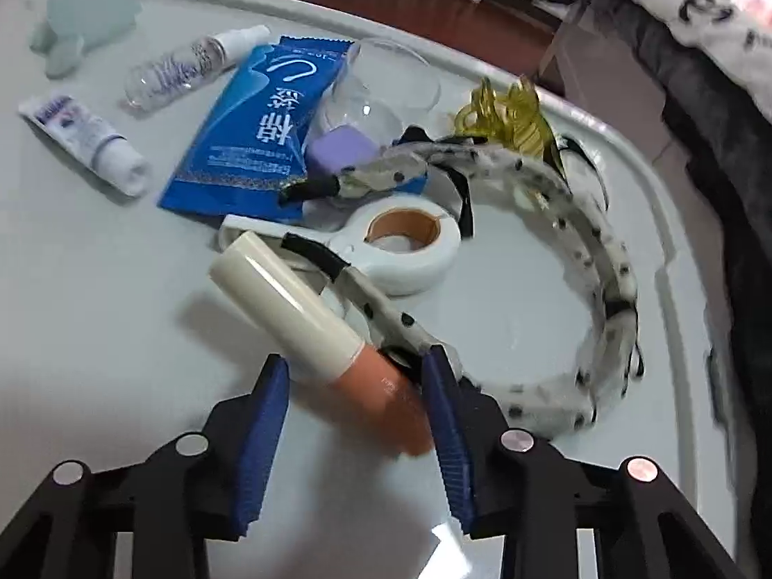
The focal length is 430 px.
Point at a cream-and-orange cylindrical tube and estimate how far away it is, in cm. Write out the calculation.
Pixel: (249, 271)
Opposite edges: (310, 368), (349, 326)
Size in the image = √((349 − 310)² + (368 − 326)²) = 57 px
Actual size ≈ 1.5 cm
Depth = focal length × actual size / size in the image = 430 × 1.5 / 57 = 11.3 cm
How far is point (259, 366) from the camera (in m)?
0.13
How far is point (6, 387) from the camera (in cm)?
10.1
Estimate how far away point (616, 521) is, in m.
0.06
